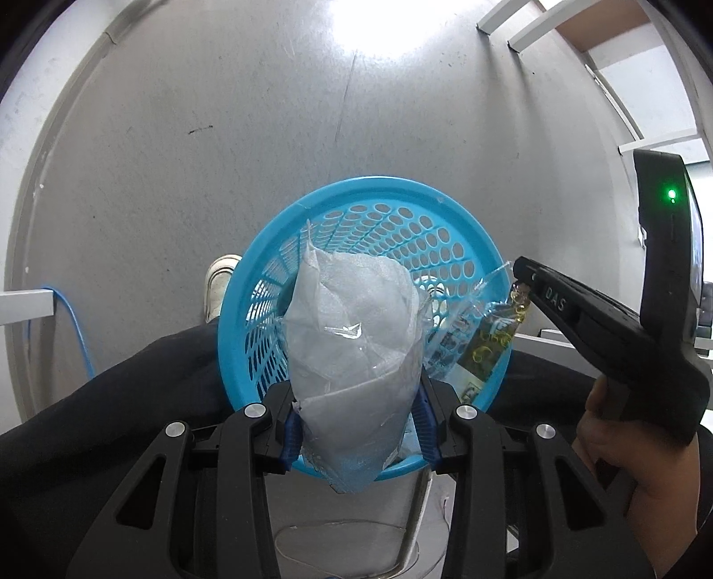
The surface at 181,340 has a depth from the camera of 186 mm.
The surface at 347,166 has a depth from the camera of 450 mm.
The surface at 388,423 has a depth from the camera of 90 mm.
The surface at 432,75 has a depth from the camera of 496 mm.
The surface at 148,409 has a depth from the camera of 117 mm.
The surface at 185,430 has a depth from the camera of 61 mm.
